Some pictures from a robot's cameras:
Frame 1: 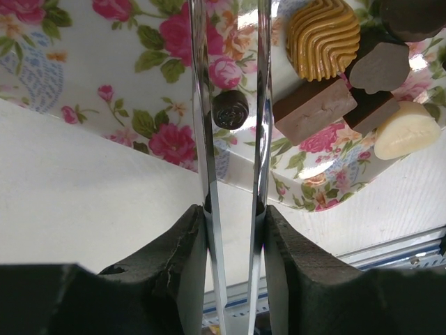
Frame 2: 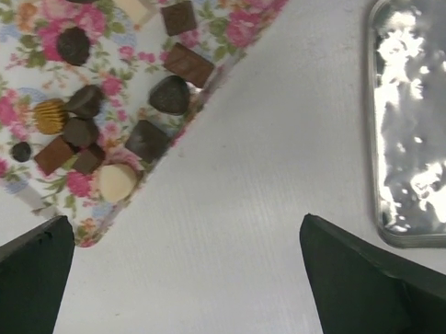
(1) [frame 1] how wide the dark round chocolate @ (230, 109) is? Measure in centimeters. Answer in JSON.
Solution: {"answer_cm": 1.7}
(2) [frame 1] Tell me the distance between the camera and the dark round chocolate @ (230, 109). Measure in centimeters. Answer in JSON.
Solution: {"answer_cm": 14.2}
